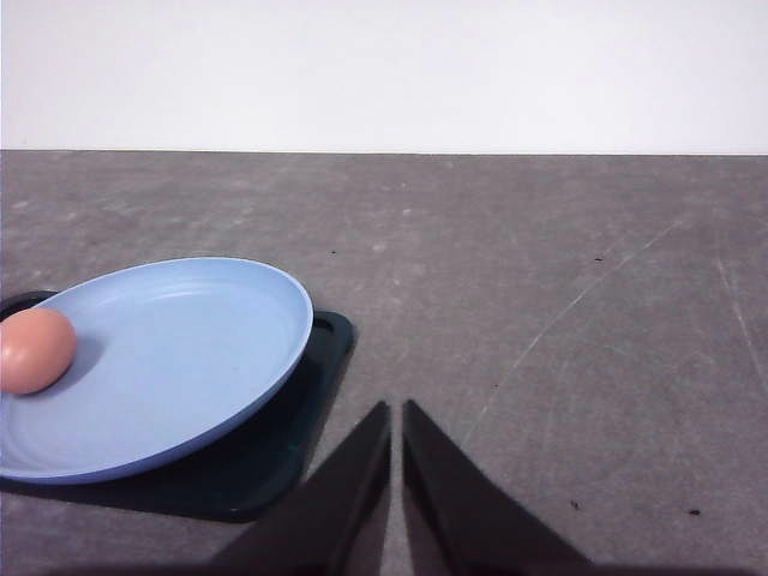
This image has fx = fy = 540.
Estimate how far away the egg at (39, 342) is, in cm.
32.8
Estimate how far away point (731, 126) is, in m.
0.650
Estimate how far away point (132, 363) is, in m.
0.337
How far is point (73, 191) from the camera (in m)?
0.621
